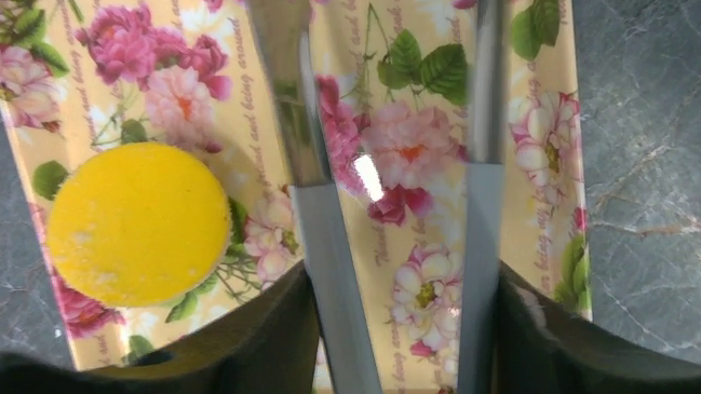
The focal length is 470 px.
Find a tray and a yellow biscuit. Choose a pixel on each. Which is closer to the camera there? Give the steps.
Tray: at (111, 25), depth ≈ 17.8 cm
Yellow biscuit: at (140, 216), depth ≈ 15.1 cm
Comparison: 15.1 < 17.8
Closer to the camera: yellow biscuit
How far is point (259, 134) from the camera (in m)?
0.173
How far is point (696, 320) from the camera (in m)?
0.158
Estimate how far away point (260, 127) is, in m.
0.172
